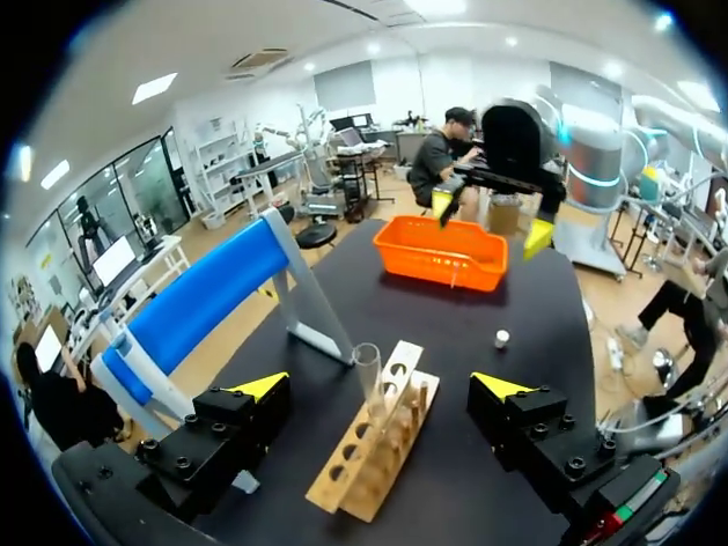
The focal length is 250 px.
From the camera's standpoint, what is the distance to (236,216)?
148.11 inches

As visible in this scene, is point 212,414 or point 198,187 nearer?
point 212,414

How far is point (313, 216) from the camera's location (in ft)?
9.37

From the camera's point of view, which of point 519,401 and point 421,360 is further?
point 421,360

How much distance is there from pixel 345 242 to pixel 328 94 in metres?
6.07

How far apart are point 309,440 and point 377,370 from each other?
22.6 cm

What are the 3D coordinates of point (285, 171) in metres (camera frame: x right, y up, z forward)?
(-1.782, 2.288, 5.016)

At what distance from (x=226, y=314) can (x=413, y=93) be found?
5550 millimetres

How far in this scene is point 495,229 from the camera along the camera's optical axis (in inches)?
83.05

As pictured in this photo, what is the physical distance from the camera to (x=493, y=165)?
9.26 inches

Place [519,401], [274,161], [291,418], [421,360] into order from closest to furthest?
1. [519,401]
2. [291,418]
3. [421,360]
4. [274,161]

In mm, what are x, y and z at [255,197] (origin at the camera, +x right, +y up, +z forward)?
(-2170, 1526, 4406)

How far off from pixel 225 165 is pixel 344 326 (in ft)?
15.64

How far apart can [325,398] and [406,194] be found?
10.046ft

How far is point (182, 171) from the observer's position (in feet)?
13.32

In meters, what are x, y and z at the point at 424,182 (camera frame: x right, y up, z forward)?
(0.459, 0.712, 1.785)

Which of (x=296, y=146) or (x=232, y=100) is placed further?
(x=232, y=100)

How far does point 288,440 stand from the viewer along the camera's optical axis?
30.2 centimetres

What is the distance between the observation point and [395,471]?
240 mm

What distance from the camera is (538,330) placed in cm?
38.3

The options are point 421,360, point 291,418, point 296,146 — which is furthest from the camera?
point 296,146

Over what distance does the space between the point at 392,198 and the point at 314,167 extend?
105.2 cm

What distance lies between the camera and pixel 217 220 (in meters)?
3.51
